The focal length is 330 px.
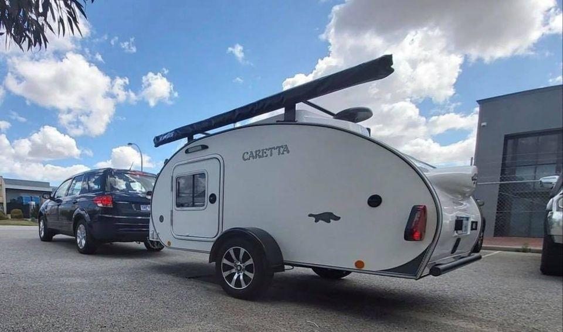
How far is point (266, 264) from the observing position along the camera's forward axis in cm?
367

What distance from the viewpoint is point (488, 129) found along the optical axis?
12945mm

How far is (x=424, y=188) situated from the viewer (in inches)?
120

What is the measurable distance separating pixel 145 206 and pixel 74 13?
5.33 metres

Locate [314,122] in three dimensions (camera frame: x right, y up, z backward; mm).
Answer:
(400, 540, -4035)

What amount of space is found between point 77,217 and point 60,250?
3.31 ft

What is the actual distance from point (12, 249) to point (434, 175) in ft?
27.8

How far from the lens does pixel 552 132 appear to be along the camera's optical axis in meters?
11.5

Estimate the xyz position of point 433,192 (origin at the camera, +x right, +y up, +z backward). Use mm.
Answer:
(1389, -247, -3012)

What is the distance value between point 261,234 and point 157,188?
267 cm

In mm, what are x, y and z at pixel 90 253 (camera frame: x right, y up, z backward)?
(-3884, -1778, -6688)

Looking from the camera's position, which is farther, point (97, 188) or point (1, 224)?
point (1, 224)

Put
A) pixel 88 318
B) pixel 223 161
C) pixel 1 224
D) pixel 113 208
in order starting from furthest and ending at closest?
pixel 1 224, pixel 113 208, pixel 223 161, pixel 88 318

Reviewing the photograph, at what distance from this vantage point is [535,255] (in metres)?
8.14

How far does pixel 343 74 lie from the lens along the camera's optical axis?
11.7ft

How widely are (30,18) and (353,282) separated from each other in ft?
15.8

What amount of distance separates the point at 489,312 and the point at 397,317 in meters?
1.17

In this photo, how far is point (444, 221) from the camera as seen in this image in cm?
310

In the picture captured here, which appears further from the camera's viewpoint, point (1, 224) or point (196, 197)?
point (1, 224)

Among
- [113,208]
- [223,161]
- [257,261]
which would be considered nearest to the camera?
[257,261]

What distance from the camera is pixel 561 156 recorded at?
1119cm

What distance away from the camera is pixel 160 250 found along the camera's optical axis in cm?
782

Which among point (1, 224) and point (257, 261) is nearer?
point (257, 261)
